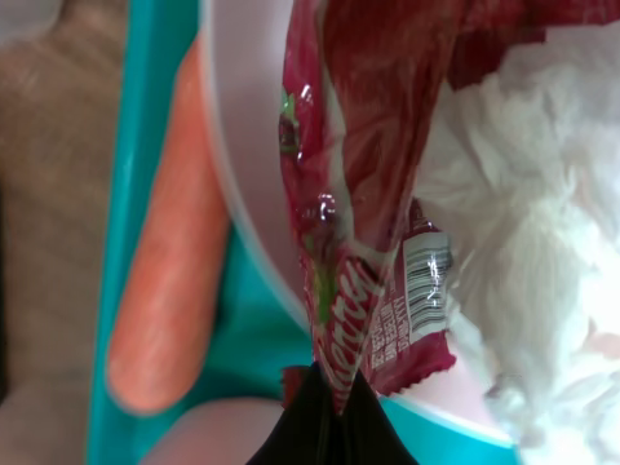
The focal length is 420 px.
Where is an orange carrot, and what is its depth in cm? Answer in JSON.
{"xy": [160, 337], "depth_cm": 12.3}
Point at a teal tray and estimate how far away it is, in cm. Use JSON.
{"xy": [261, 342], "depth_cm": 15.3}
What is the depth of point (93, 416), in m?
0.176
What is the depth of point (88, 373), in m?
0.195
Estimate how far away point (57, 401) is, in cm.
21.3
